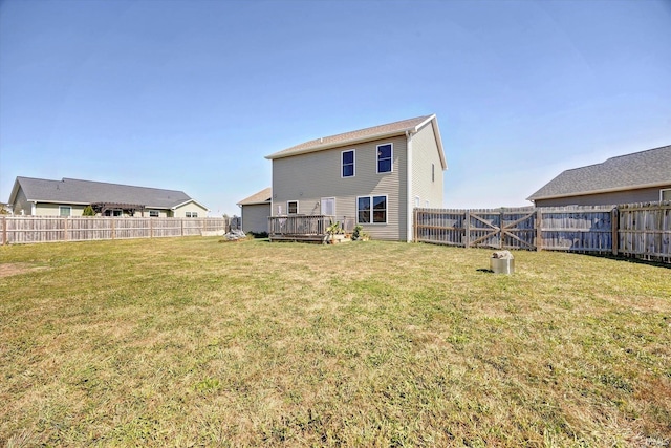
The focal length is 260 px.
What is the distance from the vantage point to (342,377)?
2.19 m

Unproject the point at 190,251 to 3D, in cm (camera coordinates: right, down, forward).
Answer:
(-599, 112, 1059)

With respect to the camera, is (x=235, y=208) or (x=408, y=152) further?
(x=235, y=208)

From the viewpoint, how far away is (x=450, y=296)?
421 cm

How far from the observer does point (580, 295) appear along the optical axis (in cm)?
422

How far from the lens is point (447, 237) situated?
11656mm

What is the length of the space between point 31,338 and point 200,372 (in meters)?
2.37

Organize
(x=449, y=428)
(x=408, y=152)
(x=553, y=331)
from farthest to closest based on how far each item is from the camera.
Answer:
(x=408, y=152) > (x=553, y=331) > (x=449, y=428)

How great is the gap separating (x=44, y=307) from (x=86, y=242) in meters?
15.3

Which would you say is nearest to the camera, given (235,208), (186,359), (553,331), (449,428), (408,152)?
(449,428)

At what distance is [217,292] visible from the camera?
466 centimetres

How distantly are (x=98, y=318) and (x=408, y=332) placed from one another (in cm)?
413

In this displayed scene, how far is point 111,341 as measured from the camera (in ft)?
9.39

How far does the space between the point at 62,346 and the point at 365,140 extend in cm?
1328

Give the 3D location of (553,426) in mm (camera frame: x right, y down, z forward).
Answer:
(1409, 1311, 1664)

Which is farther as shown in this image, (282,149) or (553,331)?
(282,149)

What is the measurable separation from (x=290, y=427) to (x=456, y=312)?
8.95 feet

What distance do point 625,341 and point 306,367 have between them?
335 cm

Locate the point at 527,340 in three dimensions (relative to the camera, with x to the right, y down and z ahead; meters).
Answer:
(2.08, 1.26, 2.78)

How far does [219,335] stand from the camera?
298 centimetres

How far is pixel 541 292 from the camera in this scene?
4406 mm

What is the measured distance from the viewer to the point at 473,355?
250cm

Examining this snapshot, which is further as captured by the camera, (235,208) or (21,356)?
(235,208)
